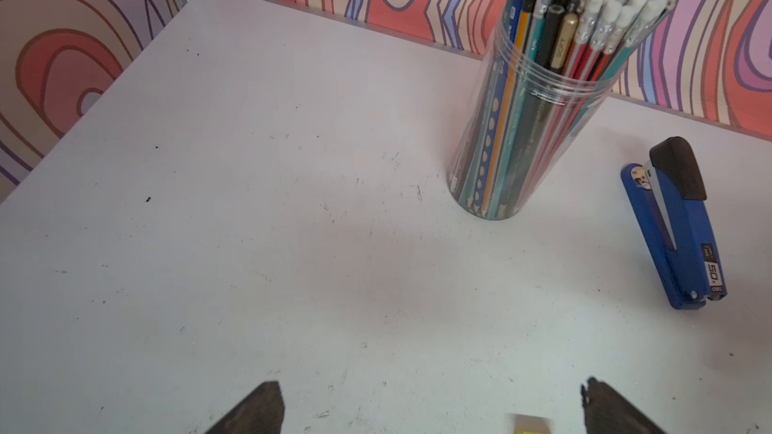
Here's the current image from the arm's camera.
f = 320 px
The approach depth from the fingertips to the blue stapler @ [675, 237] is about 19.1cm.
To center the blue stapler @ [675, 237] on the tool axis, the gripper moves 22.6cm to the right and 5.4cm down.
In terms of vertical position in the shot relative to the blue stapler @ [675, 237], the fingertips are further down.
